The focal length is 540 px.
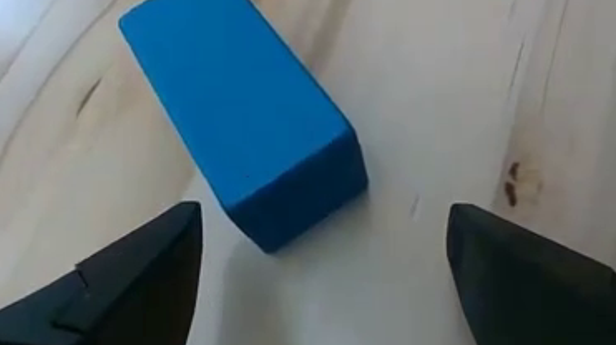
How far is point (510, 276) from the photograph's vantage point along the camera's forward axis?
86 millimetres

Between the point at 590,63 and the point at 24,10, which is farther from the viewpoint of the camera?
the point at 24,10

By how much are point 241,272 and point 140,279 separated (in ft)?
0.18

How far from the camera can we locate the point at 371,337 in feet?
0.37

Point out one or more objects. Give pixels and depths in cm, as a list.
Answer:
- blue block (244, 106): 10.8 cm

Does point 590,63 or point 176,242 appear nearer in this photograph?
point 176,242

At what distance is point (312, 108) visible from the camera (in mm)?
105

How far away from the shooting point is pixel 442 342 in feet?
0.36

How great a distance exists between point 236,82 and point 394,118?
0.04 m

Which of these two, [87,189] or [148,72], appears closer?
[148,72]

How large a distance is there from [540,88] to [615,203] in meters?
0.03

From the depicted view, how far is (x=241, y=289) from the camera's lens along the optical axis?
4.85 inches

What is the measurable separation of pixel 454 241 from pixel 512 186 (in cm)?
2.5

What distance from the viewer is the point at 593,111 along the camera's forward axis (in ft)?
0.41

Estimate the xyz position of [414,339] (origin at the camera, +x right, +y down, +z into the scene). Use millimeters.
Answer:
(21, 34, 112)

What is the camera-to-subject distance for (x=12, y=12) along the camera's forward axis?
0.18 metres

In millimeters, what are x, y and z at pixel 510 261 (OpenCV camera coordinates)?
(31, 14, 85)

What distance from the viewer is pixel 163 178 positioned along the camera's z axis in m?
0.14
